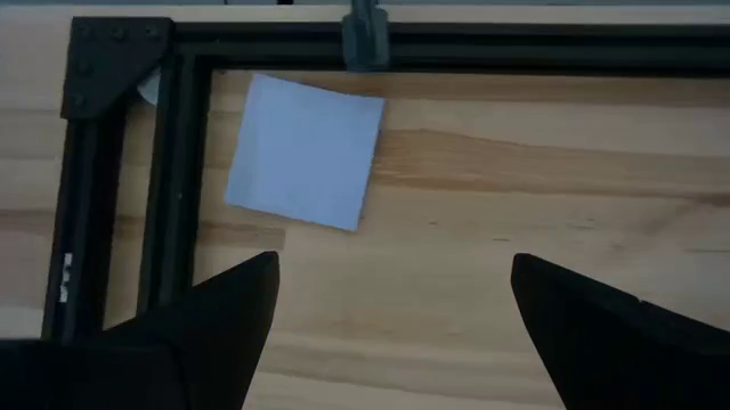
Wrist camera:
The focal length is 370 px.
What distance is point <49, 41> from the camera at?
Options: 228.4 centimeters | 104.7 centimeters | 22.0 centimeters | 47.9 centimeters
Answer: 22.0 centimeters
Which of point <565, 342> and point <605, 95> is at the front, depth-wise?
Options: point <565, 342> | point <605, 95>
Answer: point <565, 342>
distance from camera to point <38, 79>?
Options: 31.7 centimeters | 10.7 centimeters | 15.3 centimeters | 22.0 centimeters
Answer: 22.0 centimeters
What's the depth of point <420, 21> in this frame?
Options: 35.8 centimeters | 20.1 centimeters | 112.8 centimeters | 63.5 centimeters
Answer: 20.1 centimeters
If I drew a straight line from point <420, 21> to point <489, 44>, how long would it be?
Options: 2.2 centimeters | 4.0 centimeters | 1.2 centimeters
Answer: 4.0 centimeters
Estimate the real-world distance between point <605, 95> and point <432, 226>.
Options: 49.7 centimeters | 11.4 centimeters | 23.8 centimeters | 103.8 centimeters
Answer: 11.4 centimeters
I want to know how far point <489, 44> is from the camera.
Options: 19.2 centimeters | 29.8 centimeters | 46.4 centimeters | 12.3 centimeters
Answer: 19.2 centimeters
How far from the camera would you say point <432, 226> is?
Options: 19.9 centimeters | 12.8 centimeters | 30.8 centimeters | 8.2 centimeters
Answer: 19.9 centimeters
